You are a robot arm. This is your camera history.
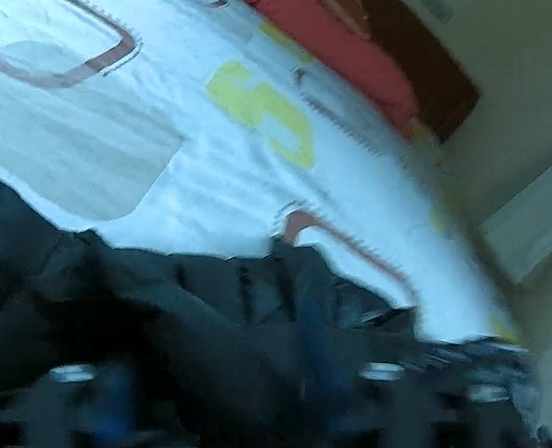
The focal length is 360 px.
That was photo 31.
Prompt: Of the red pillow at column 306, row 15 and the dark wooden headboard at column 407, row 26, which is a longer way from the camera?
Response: the dark wooden headboard

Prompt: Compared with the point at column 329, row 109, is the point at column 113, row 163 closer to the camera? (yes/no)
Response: yes

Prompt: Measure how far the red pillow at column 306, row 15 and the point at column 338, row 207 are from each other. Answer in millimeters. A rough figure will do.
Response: approximately 798 millimetres

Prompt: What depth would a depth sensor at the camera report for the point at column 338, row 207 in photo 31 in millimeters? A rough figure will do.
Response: approximately 481 millimetres

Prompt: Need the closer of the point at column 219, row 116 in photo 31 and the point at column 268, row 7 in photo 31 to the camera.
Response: the point at column 219, row 116 in photo 31

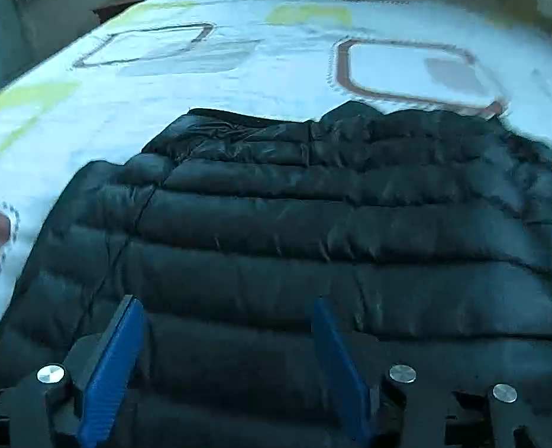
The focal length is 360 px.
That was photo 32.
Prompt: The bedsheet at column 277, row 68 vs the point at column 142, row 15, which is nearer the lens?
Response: the bedsheet at column 277, row 68

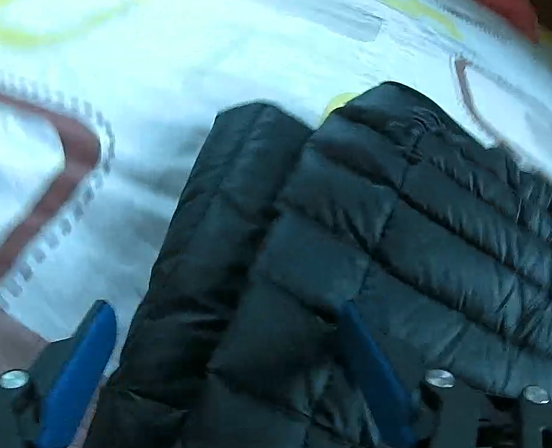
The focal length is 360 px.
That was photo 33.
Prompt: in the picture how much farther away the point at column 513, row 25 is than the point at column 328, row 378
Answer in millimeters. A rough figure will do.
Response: approximately 819 millimetres

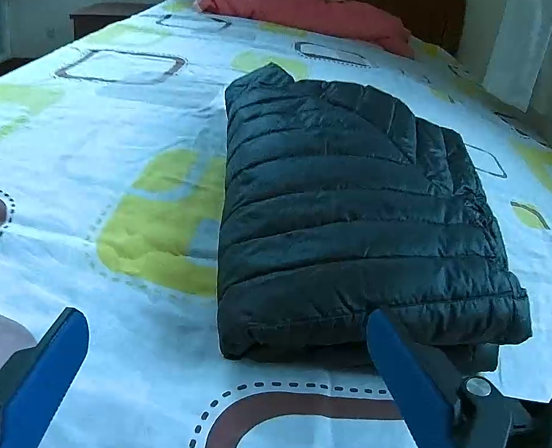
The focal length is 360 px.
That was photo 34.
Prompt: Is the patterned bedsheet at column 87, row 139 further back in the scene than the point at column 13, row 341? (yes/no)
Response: yes

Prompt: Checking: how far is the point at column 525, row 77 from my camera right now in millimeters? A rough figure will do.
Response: approximately 821 millimetres

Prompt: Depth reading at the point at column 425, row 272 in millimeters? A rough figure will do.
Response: approximately 236 millimetres

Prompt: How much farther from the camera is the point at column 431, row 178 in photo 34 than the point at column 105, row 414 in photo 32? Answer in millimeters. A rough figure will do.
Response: 271 millimetres

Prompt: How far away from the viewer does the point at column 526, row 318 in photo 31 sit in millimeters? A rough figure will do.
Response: approximately 911 millimetres

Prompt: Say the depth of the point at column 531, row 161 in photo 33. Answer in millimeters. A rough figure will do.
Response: approximately 390 millimetres

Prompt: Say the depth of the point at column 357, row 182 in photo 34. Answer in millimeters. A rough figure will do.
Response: approximately 296 millimetres

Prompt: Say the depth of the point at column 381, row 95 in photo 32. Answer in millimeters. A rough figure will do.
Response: approximately 416 millimetres

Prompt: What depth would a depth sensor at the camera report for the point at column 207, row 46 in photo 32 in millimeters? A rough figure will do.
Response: approximately 538 millimetres

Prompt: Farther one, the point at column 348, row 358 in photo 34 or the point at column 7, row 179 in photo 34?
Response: the point at column 7, row 179 in photo 34

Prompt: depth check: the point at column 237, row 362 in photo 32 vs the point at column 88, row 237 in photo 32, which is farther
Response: the point at column 88, row 237 in photo 32

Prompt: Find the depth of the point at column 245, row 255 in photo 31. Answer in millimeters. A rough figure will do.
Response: approximately 304 millimetres

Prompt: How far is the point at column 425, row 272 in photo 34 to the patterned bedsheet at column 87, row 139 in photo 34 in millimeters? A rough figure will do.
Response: approximately 408 millimetres

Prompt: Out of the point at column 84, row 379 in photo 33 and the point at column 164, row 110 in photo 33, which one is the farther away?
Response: the point at column 164, row 110 in photo 33

